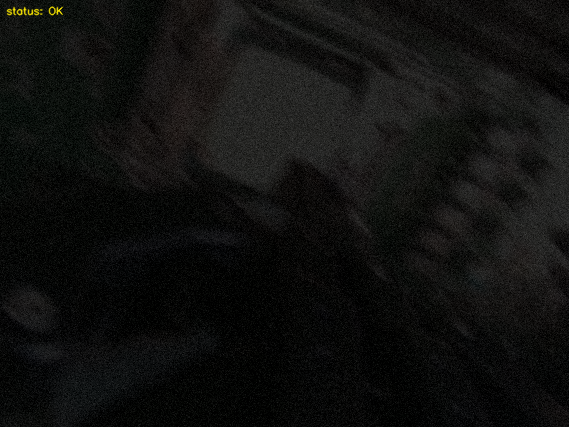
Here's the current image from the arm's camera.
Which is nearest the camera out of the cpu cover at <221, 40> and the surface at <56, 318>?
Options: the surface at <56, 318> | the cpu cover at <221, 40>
the surface at <56, 318>
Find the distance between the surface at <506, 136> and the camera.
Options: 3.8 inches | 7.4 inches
7.4 inches
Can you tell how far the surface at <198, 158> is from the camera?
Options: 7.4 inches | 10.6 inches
7.4 inches
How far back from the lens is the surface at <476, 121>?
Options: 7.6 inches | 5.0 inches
7.6 inches
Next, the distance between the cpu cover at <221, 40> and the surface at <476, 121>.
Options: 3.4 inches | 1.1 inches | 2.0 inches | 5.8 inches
3.4 inches
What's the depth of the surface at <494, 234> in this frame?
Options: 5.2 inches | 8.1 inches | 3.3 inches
8.1 inches
